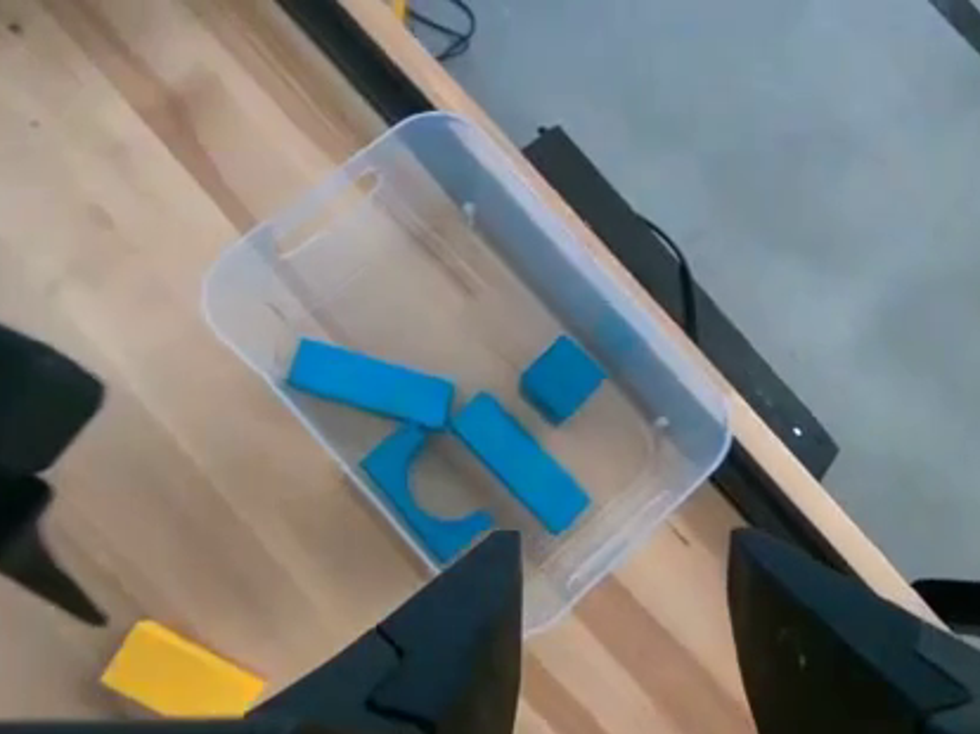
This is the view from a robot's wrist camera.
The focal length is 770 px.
Q1. Along the line the hand is pointing, how far ahead of the fingertips does the yellow block near (164,673) lie?
1) 0.72 meters
2) 0.18 meters
3) 0.36 meters
A1. 2) 0.18 meters

Q2. Across and up/down, how far is the yellow block near (164,673) from where the TCP is pointing?
1) right 0.18 meters; up 0.16 meters
2) left 0.18 meters; up 0.16 meters
3) right 0.18 meters; down 0.16 meters
4) left 0.18 meters; down 0.16 meters
A2. 4) left 0.18 meters; down 0.16 meters

